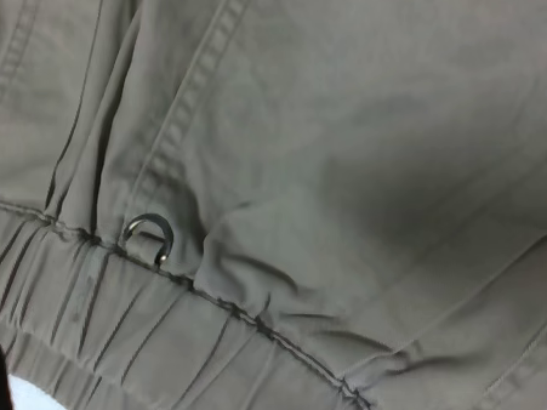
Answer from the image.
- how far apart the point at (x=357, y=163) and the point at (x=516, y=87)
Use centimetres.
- 5cm
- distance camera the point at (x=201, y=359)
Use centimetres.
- 25cm
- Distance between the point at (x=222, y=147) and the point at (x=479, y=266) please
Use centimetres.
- 9cm
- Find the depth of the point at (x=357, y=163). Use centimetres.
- 24cm
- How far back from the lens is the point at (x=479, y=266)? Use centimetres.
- 23cm
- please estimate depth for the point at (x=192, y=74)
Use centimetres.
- 26cm
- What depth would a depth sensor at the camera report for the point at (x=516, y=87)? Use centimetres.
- 23cm
